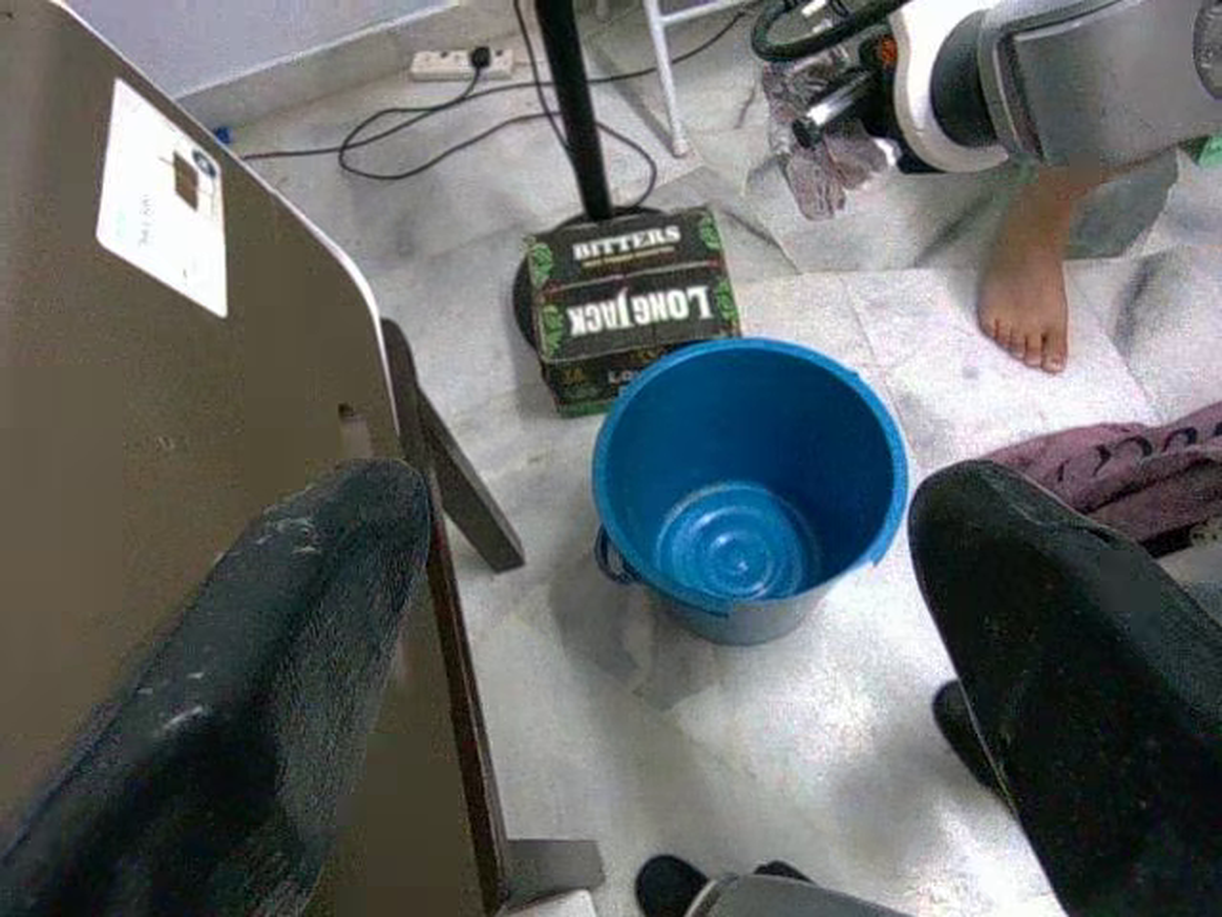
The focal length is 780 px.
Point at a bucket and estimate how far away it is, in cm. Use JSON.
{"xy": [745, 480], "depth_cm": 87.2}
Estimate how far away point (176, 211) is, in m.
0.28
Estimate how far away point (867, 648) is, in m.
0.80
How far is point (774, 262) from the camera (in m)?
1.04
